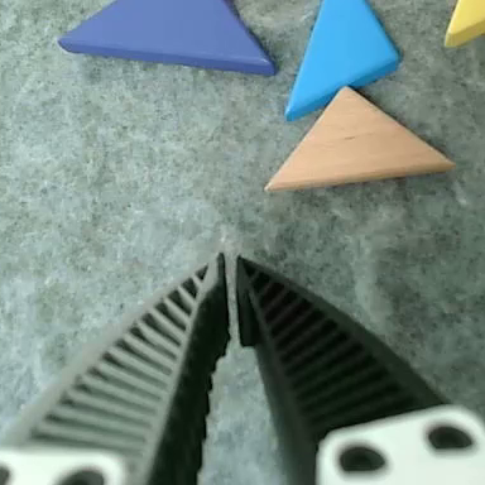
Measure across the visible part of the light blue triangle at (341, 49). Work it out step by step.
Physical size ≈ 2.4 cm
Opposite edges: (308, 38), (395, 67)
Size in pixels = √((395 - 308)² + (67 - 38)²) = 92 px
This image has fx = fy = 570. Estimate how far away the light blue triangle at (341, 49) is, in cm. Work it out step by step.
Distance = focal length × physical size / size in pixels = 570 × 2.4 / 92 = 14.9 cm
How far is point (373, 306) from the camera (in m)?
0.14
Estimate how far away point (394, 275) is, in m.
0.14
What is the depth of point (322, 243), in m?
0.15
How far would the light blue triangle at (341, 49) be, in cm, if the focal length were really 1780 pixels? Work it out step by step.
Distance = focal length × physical size / size in pixels = 1780 × 2.4 / 92 = 46.4 cm
